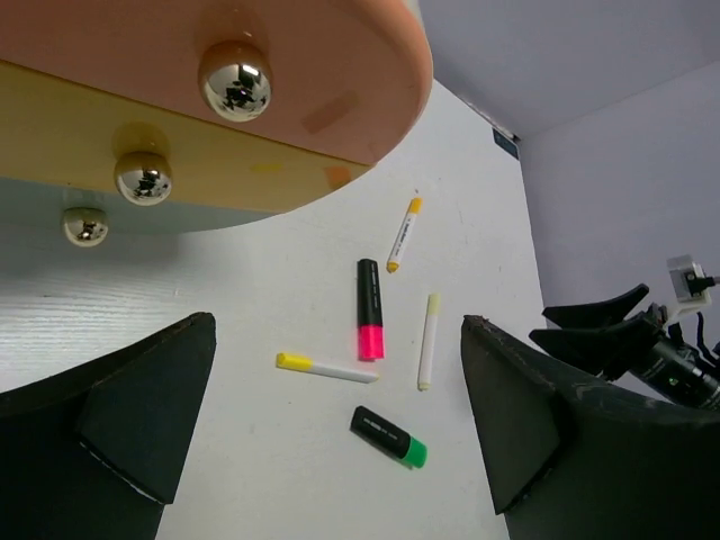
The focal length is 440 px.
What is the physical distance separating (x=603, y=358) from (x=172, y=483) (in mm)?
478

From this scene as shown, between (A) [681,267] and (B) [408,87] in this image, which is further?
(A) [681,267]

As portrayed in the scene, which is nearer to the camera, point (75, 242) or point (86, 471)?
point (86, 471)

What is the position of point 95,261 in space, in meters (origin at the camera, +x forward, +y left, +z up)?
(0.289, 0.169, 0.008)

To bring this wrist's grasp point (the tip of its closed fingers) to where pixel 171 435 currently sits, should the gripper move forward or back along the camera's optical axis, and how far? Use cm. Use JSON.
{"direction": "back", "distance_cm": 3.4}

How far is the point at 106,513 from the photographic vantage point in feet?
0.281

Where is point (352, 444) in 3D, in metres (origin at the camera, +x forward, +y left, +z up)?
(0.418, -0.001, -0.162)

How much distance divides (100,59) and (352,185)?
14.94 inches

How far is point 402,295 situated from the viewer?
0.522m

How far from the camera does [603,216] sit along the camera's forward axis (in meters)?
0.831

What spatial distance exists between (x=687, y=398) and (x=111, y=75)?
1.796 ft

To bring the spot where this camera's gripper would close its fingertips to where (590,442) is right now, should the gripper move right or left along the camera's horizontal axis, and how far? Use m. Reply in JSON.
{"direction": "right", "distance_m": 0.042}

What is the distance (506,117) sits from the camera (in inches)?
34.58

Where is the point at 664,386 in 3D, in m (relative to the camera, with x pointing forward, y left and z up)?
(0.453, -0.324, -0.116)

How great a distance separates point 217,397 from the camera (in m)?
0.331

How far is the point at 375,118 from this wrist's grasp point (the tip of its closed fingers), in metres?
0.089

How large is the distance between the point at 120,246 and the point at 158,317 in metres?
0.055

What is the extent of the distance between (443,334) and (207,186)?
0.415m

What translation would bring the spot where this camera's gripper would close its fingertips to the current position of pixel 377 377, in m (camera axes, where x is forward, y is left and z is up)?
(0.305, -0.032, -0.089)

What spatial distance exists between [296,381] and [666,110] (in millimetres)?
827

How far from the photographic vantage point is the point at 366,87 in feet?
0.527

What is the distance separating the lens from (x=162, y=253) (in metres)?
0.324

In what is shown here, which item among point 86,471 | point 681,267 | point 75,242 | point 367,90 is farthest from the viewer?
point 681,267

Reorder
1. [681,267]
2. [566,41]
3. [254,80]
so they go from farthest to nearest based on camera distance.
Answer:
[566,41] → [681,267] → [254,80]

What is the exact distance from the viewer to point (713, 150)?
72.9 cm

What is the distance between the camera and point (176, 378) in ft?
0.387

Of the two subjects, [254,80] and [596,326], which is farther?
[596,326]
